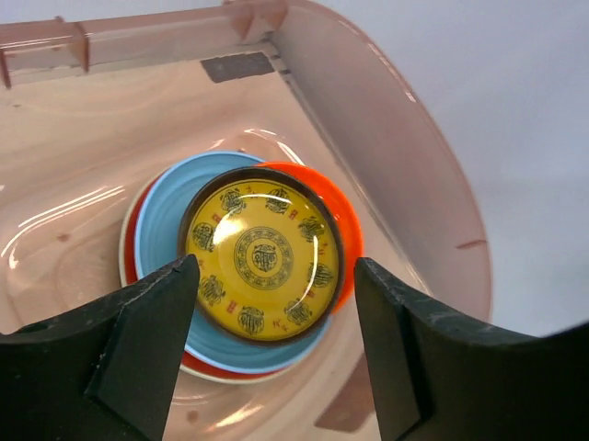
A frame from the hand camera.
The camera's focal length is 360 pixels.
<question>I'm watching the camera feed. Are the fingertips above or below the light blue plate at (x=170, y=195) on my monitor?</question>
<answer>Below</answer>
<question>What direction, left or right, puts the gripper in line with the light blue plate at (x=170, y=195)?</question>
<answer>Left</answer>
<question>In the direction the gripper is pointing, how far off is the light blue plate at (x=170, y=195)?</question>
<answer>12.5 cm</answer>
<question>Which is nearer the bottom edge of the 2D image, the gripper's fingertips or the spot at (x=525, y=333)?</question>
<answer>The spot at (x=525, y=333)</answer>
